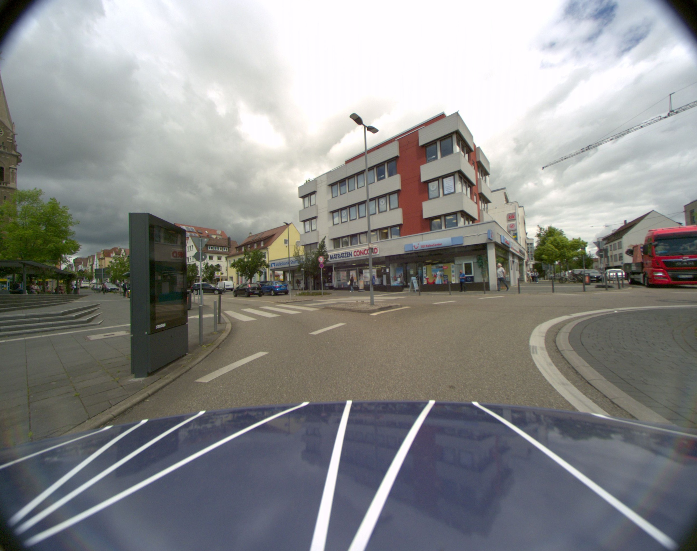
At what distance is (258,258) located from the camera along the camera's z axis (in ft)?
99.6

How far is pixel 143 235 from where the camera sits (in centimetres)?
388

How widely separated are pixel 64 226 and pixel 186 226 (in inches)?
1020

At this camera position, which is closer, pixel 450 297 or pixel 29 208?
pixel 450 297

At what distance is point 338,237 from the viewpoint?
31.2 m

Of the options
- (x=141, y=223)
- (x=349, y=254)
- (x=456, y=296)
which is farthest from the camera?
(x=349, y=254)

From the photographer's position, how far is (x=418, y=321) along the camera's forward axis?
820 centimetres

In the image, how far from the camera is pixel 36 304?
45.5ft

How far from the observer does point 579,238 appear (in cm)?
2488

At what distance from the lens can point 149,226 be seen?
3987mm

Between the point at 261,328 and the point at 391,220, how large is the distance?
2072 cm

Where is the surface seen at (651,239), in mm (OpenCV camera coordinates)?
(19077, -2454, 15476)

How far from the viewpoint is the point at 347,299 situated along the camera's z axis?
687 inches

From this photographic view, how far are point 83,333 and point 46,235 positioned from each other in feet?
174

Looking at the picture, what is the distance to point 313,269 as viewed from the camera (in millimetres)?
23608

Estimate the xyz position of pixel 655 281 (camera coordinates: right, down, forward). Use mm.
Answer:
(19034, 170, 15256)

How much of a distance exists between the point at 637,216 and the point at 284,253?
3396 inches

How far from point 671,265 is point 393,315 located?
1862 centimetres

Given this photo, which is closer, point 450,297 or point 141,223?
point 141,223

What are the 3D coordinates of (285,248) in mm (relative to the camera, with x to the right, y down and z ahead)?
(-12495, -5854, 47870)

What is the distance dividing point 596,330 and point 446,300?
24.2ft

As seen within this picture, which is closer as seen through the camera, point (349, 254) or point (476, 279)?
point (476, 279)

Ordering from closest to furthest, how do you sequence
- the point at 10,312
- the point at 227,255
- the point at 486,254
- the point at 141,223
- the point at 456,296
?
1. the point at 141,223
2. the point at 10,312
3. the point at 456,296
4. the point at 486,254
5. the point at 227,255
